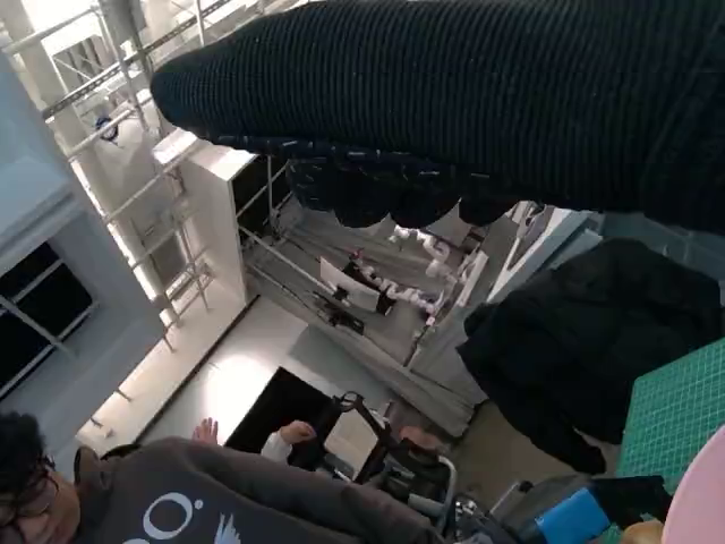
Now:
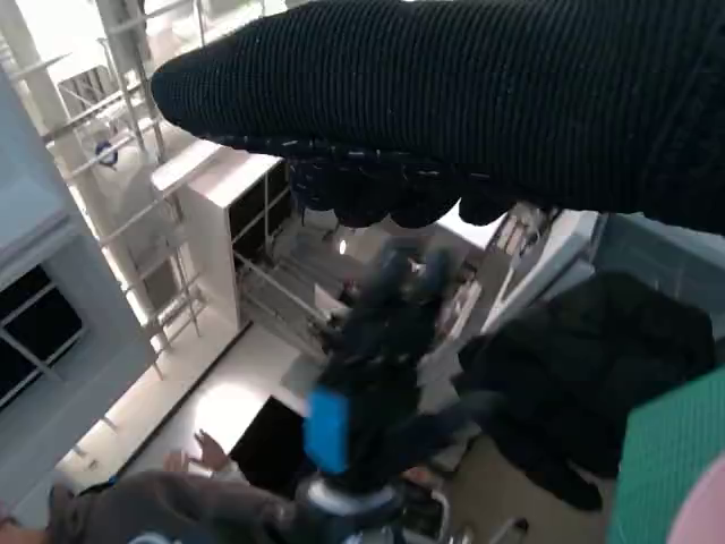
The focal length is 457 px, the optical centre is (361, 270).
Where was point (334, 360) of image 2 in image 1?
moved
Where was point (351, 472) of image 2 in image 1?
moved
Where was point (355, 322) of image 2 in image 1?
moved
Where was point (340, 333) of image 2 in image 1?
moved
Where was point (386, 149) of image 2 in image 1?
on the gripper
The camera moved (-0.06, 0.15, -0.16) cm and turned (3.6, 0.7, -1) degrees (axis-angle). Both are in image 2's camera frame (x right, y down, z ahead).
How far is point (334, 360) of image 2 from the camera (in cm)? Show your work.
Same point in image 1: it moved, so can't triangulate
Depth by eye ≈ 27.1 cm
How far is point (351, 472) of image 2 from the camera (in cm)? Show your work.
Same point in image 1: it moved, so can't triangulate
Depth by eye ≈ 27.6 cm
